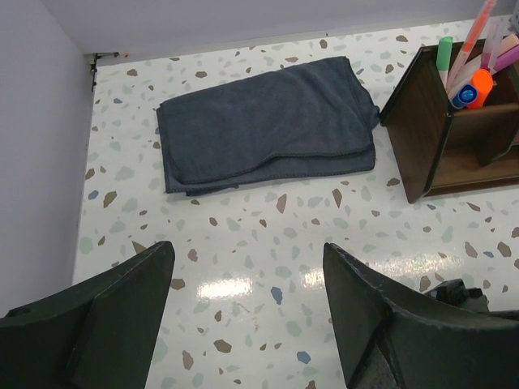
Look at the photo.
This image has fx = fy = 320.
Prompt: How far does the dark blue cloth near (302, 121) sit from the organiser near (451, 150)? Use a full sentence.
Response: The estimated distance from the dark blue cloth near (302, 121) to the organiser near (451, 150) is 19.4 centimetres.

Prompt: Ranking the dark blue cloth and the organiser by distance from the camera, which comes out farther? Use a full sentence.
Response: In this photo, of the dark blue cloth and the organiser, the more distant one is the dark blue cloth.

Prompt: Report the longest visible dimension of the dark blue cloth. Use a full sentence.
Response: The real-world length of the dark blue cloth comes to approximately 31.4 centimetres.

